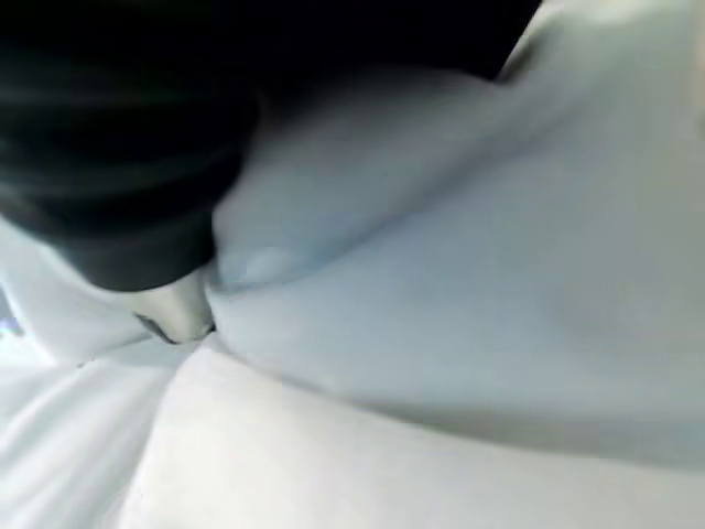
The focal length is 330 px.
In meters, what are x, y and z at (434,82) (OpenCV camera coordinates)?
(0.024, -0.052, 0.088)

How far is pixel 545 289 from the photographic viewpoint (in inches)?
3.47

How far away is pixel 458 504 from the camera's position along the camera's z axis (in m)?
0.096

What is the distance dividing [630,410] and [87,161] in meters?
0.123

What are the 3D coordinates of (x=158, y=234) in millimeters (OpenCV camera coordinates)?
(-47, -11, 84)

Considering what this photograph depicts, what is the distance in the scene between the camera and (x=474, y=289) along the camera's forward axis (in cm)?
8.4

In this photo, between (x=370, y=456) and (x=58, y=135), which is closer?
(x=58, y=135)

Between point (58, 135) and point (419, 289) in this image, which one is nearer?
point (58, 135)

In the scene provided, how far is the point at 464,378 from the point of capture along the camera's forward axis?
7.8cm

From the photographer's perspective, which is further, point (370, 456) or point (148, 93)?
point (370, 456)

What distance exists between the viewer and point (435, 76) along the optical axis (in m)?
0.088

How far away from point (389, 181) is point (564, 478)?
0.272 ft

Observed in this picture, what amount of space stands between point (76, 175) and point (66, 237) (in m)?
0.018

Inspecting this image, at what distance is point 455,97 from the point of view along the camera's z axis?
0.297 feet

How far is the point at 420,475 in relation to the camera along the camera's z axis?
0.103 meters

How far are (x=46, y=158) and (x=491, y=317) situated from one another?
0.329 feet

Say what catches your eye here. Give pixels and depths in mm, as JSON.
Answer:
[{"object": "white duvet", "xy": [440, 276], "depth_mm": 86}]

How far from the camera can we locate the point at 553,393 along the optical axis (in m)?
0.073
